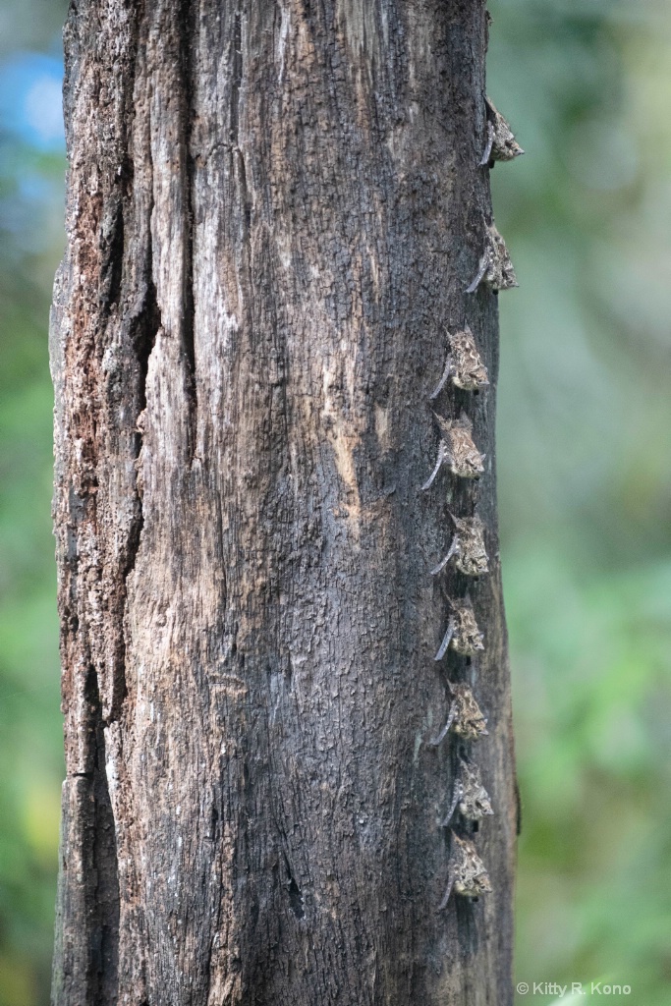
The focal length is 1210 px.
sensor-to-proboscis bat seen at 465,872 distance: 89.2 cm
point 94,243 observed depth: 89.1 cm
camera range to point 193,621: 86.4 cm
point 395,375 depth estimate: 86.8 cm
